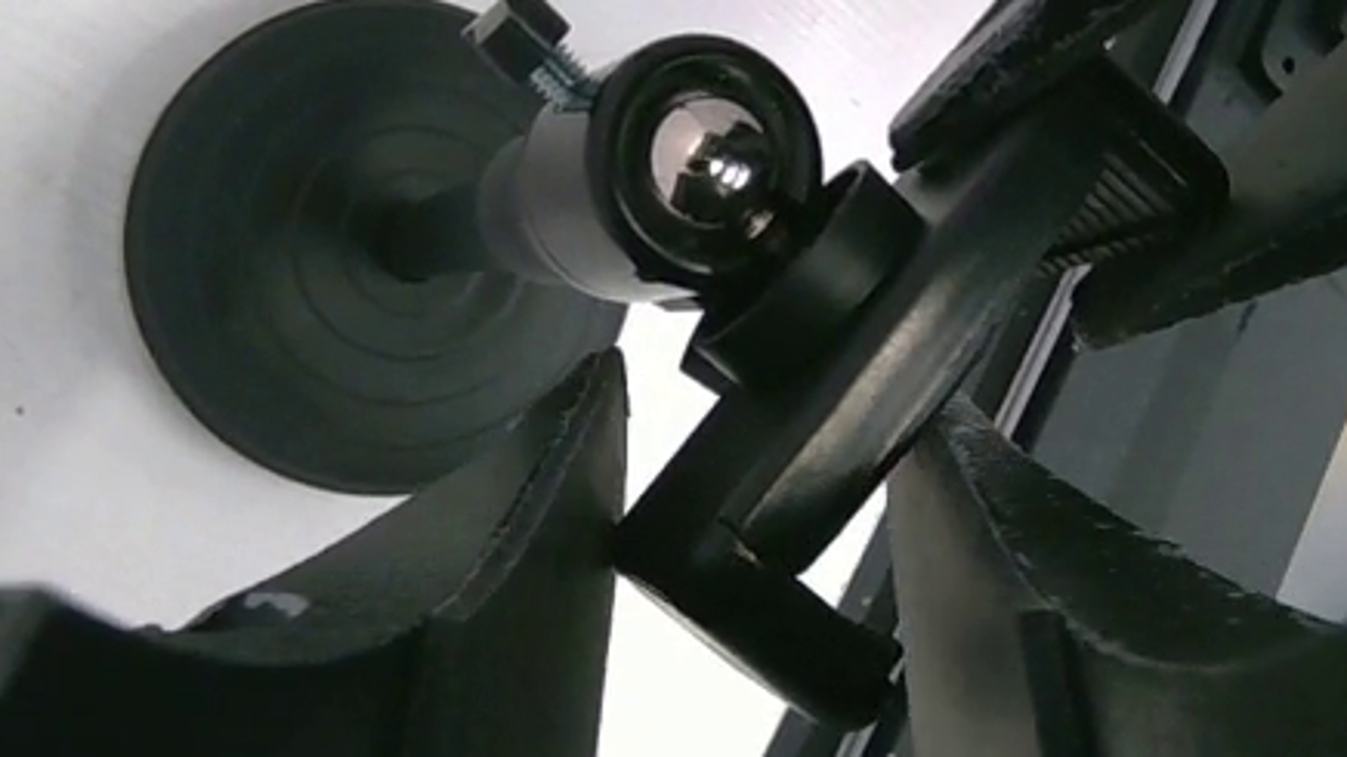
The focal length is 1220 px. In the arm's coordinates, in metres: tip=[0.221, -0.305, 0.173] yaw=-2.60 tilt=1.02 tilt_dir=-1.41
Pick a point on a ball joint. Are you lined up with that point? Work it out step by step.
Ball joint: pixel (702, 168)
Spot straight below the gripper: (426, 330)
Offset right in the image ≈ -0.016 m, ignoring height (the point only appears right of the landing spot because of the viewpoint)
Offset up in the image ≈ 0.025 m
Image right, in the arm's axes = (cos(yaw), sin(yaw)) = (cos(-2.60), sin(-2.60)) = (-0.857, -0.516)
Image up, in the arm's axes = (-sin(yaw), cos(yaw)) = (0.516, -0.857)
Move = offset right × image right + offset up × image up = -0.016 × (-0.857, -0.516) + 0.025 × (0.516, -0.857) = (0.027, -0.013) m
New position = tip + move = (0.221, -0.305) + (0.027, -0.013) = (0.248, -0.318) m
Distance to move = √(0.027² + (-0.013)²) = 0.030 m
Lined up (within 0.02 m)? 0.030 ≥ 0.02, so no
